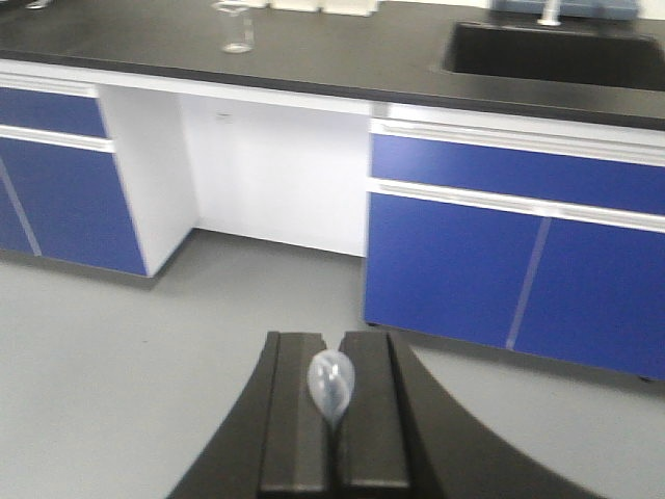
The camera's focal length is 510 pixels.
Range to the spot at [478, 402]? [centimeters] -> The camera is 126.9 cm from the spot at [478, 402].
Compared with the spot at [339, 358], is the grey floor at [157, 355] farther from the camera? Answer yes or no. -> yes
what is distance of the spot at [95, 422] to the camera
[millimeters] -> About 1227 mm from the camera.
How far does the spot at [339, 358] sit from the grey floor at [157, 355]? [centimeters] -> 141.1 cm
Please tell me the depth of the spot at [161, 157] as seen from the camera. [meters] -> Roughly 1.494 m.
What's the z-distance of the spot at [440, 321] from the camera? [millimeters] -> Estimated at 1314 mm.
